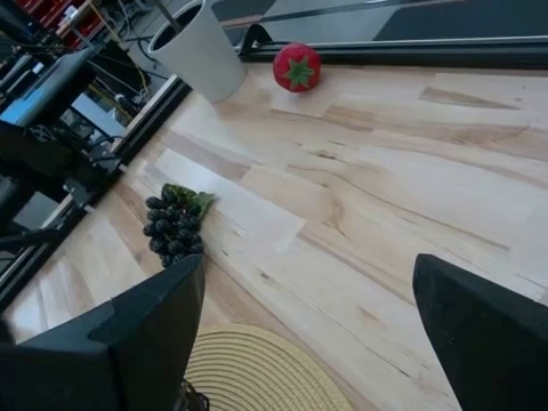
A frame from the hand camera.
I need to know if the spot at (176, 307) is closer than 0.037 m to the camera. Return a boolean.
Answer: False
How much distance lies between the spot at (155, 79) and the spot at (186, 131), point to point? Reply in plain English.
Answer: In the real scene, the spot at (155, 79) and the spot at (186, 131) are separated by 3.233 m, point to point.
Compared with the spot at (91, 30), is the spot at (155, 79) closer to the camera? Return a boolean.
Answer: True
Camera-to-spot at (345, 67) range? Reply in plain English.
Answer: From the lens, the spot at (345, 67) is about 0.525 m away.
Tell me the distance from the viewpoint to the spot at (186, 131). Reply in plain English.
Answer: The camera sees the spot at (186, 131) at a depth of 0.714 m.
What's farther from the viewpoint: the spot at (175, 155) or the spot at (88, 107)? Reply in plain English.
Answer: Of the spot at (175, 155) and the spot at (88, 107), the one farther from the camera is the spot at (88, 107).
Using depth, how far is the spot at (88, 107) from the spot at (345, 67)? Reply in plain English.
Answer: Taking depth into account, the spot at (88, 107) and the spot at (345, 67) are 3.163 m apart.
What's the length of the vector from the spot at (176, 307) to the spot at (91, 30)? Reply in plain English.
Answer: Straight-line distance, the spot at (176, 307) to the spot at (91, 30): 7.250 m.
